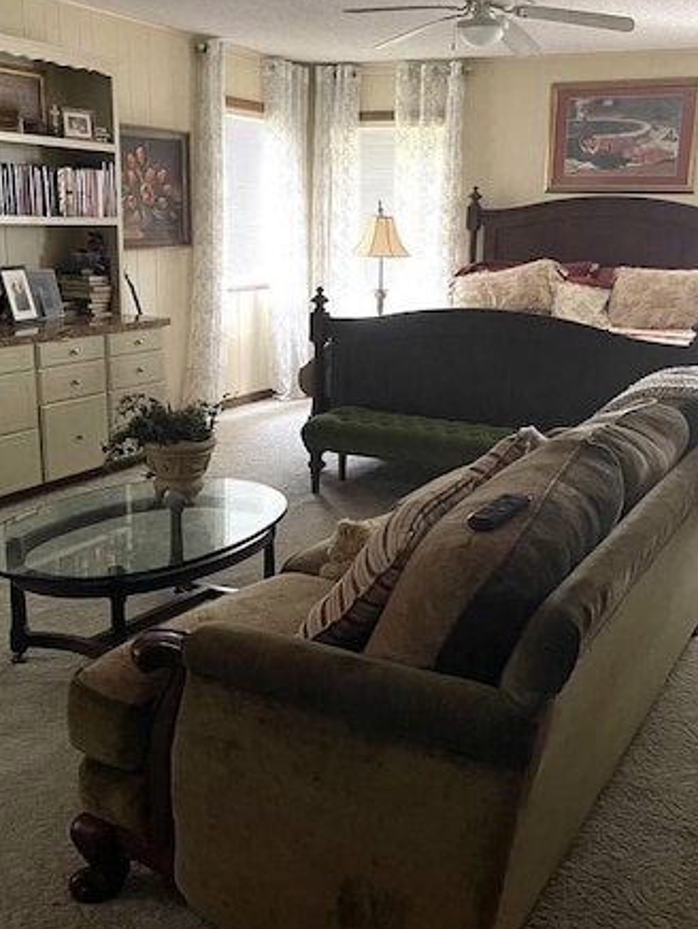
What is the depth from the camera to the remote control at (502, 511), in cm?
163.8
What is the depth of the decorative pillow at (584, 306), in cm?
605.5
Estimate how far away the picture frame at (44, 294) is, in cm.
521.5
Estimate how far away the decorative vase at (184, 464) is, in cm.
329.5
